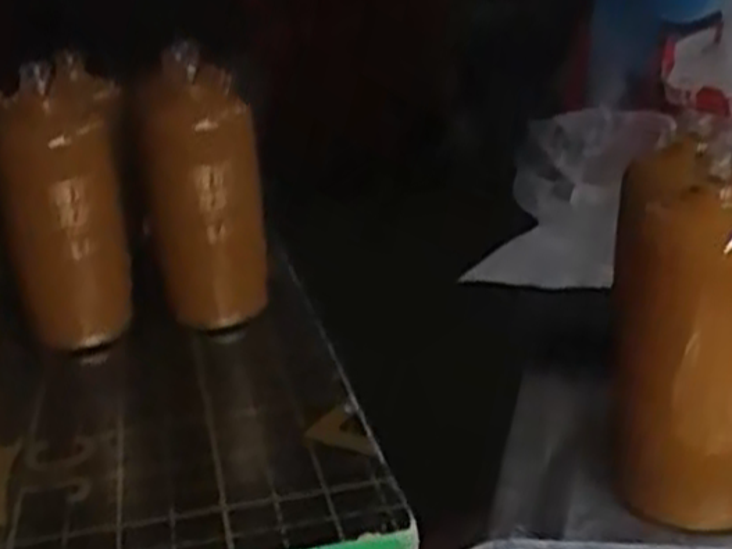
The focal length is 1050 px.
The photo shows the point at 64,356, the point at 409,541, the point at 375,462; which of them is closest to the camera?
the point at 409,541

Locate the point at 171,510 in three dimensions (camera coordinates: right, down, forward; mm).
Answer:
(-99, 121, 533)

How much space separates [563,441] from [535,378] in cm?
6.0

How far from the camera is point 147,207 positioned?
828 millimetres

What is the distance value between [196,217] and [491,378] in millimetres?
305

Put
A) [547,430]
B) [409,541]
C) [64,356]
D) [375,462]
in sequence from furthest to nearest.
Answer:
[547,430] → [64,356] → [375,462] → [409,541]

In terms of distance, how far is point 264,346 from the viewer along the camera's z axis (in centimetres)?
74.6

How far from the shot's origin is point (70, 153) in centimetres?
76.7

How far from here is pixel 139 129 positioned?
82.9 cm

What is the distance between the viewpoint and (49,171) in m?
0.753

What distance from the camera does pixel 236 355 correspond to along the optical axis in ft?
2.500

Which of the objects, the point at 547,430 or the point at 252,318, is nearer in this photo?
the point at 252,318

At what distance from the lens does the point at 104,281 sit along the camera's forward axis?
0.772 meters

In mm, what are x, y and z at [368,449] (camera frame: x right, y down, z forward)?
(2, 97, 578)

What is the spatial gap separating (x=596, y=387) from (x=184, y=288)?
32.8 centimetres

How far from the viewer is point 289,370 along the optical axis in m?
0.702

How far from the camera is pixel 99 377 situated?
75.6 cm

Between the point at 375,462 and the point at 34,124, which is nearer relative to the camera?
the point at 375,462

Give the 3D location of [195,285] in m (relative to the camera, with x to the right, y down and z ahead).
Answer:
(-0.133, 0.009, 0.809)

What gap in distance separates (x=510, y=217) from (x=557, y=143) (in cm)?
8.5

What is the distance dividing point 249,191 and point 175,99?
0.090 m

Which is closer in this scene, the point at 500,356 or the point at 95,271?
the point at 95,271
